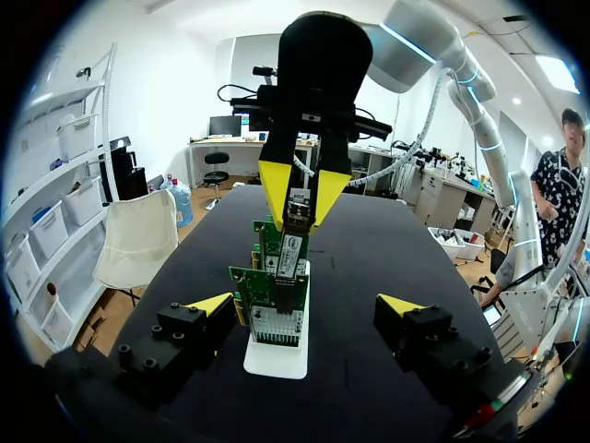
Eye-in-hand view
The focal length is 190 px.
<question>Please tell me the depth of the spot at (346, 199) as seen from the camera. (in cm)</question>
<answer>68.5cm</answer>
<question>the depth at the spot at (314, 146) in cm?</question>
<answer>235.8cm</answer>
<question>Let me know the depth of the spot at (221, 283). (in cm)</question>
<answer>31.0cm</answer>
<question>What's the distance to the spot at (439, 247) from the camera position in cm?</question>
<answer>46.1cm</answer>
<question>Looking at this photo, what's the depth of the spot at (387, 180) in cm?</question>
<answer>267.9cm</answer>
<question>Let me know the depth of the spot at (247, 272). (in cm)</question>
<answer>14.7cm</answer>
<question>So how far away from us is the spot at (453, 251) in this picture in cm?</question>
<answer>151.3cm</answer>
